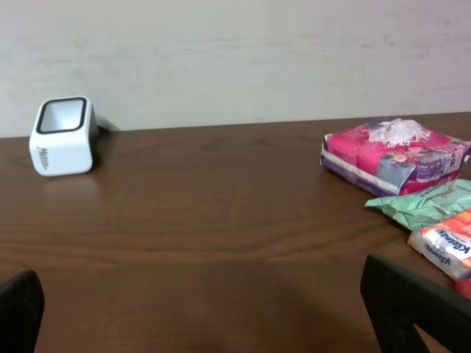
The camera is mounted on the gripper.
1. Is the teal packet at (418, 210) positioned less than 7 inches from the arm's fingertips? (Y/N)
N
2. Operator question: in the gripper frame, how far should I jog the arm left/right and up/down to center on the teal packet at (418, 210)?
9.0 inches right and 3.7 inches down
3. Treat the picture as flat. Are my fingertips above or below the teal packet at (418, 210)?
below
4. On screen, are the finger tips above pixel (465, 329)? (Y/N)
Y
